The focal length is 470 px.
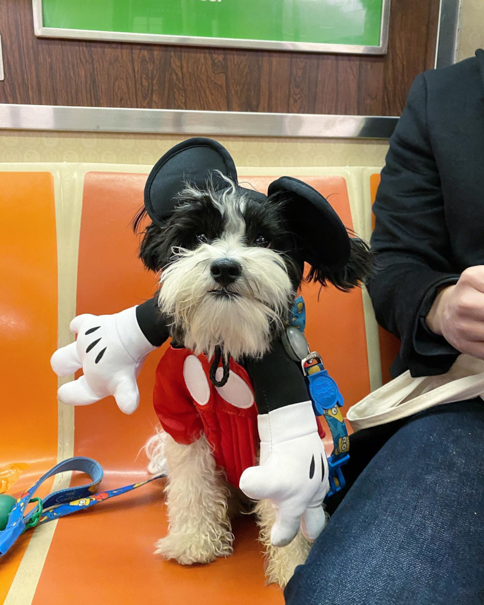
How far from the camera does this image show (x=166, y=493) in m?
0.94

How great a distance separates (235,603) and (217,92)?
1.12 meters

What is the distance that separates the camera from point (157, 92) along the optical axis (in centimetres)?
120

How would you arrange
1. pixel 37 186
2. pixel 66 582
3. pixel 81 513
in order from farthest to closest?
pixel 37 186
pixel 81 513
pixel 66 582

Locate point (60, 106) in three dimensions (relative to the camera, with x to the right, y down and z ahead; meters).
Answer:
(-0.45, -0.49, 1.17)

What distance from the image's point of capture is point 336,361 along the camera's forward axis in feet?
3.66

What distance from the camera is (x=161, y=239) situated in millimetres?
655

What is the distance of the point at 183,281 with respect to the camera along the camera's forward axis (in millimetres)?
552

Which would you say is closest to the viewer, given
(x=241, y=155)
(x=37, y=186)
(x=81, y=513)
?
(x=81, y=513)

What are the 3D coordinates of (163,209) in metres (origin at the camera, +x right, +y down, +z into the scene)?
(-0.11, -0.13, 0.65)

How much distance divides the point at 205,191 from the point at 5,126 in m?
0.80

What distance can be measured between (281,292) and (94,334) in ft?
0.99

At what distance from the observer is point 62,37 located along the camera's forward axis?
1.14 m

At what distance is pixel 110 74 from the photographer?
118 centimetres

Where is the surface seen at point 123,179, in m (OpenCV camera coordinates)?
(-0.27, -0.28, 1.07)

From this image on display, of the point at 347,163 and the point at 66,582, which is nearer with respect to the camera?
the point at 66,582

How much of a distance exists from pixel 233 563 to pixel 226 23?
3.99 feet

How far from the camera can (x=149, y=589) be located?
70 centimetres

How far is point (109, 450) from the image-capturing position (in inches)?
41.1

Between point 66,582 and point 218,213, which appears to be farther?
point 66,582

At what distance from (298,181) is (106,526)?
0.68 metres

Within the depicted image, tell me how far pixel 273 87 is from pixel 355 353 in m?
0.73
